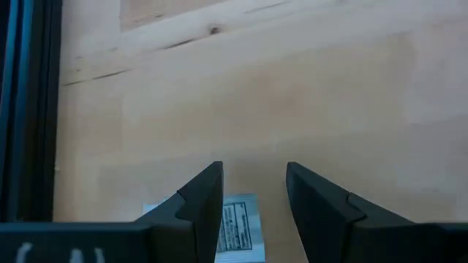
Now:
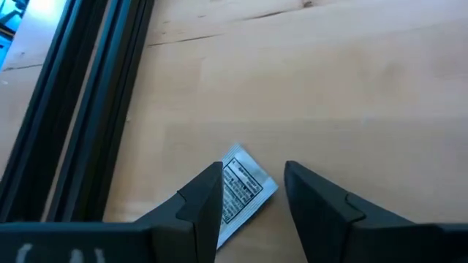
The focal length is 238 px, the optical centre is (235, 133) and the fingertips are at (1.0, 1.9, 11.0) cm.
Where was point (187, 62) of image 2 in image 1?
[107, 100]
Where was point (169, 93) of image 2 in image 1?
[94, 135]
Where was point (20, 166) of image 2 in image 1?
out of view
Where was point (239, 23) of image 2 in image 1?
[152, 55]
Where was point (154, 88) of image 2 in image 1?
[78, 130]
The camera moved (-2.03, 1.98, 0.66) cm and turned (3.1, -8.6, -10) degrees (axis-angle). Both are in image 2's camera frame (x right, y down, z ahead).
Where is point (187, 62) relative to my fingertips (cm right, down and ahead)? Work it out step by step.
Same point in image 1: (107, 100)
Lens distortion: small
Without the rotation = (107, 100) rotated by (-3.1, 8.6, 10) degrees = (156, 97)
Disparity in y = 97 - 62 = 35 px
Pixels from centre = 97 - 133 = -36 px
Depth = (focal length · move down - pixels from centre · move ahead) / disparity = (238 · 1.98 - (-36) · 0.66) / 35 = (471.24 - (-23.76)) / 35 = 495 / 35 = 14.1 cm
Right of the camera = (x - centre x) · depth / focal length = (187 - 235) · 14.1 / 238 = -2.8 cm
Down from the camera = (y - centre y) · depth / focal length = (62 - 133) · 14.1 / 238 = -4.2 cm
From the fingertips = (right, down, depth) - fingertips = (-2.8, -4.2, 14.1) - (1.0, 1.9, 11.0) = (-3.8, -6.1, 3.1) cm
Would closing now pinch that exact spot? no
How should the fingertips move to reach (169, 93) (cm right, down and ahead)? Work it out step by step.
Same point in image 1: (94, 135)
Lens distortion: small
Without the rotation = (94, 135) rotated by (-3.1, 8.6, 10) degrees = (139, 127)
Disparity in y = 127 - 93 = 34 px
Pixels from centre = 127 - 133 = -6 px
Depth = (focal length · move down - pixels from centre · move ahead) / disparity = (238 · 1.98 - (-6) · 0.66) / 34 = (471.24 - (-3.96)) / 34 = 475.2 / 34 = 14.0 cm
Right of the camera = (x - centre x) · depth / focal length = (169 - 235) · 14.0 / 238 = -3.9 cm
Down from the camera = (y - centre y) · depth / focal length = (93 - 133) · 14.0 / 238 = -2.4 cm
From the fingertips = (right, down, depth) - fingertips = (-3.9, -2.4, 14.0) - (1.0, 1.9, 11.0) = (-4.9, -4.3, 3.0) cm
Would closing now pinch that exact spot? no
